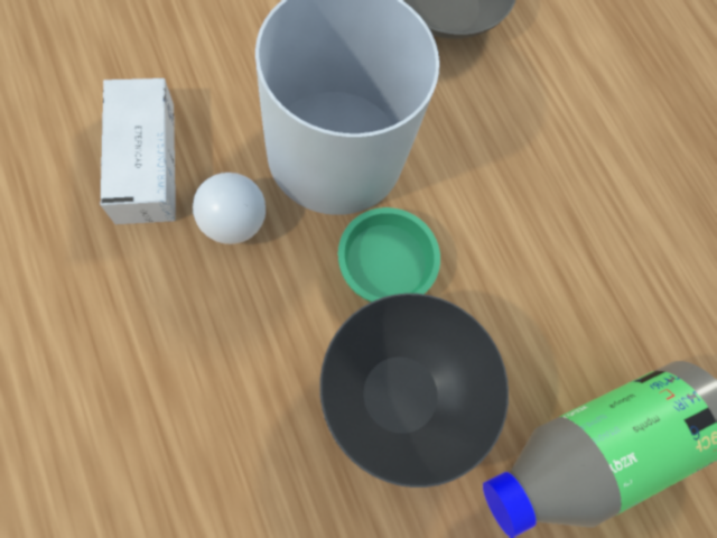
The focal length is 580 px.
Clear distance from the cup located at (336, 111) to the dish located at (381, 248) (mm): 7 mm
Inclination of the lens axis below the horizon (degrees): 71°
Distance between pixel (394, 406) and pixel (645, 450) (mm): 134 mm
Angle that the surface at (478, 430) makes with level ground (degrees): 65°
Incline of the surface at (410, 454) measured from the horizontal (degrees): 43°
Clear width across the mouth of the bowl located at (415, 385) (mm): 98 mm
